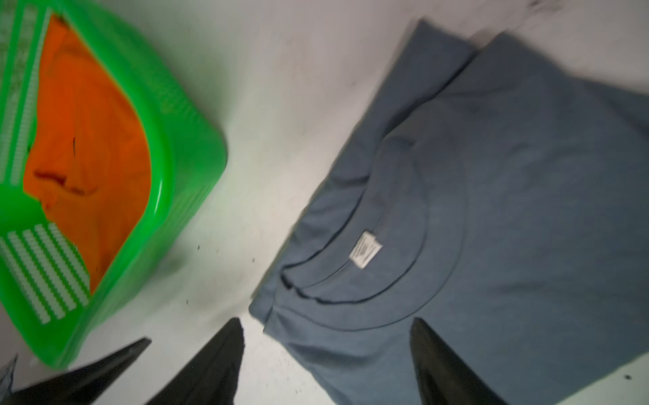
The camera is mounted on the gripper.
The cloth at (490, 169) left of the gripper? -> No.
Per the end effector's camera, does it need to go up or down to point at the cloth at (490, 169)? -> up
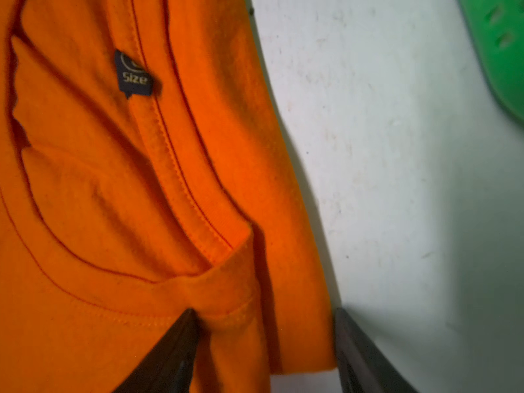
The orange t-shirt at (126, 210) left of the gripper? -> Yes.
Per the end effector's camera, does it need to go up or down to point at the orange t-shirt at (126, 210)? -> up
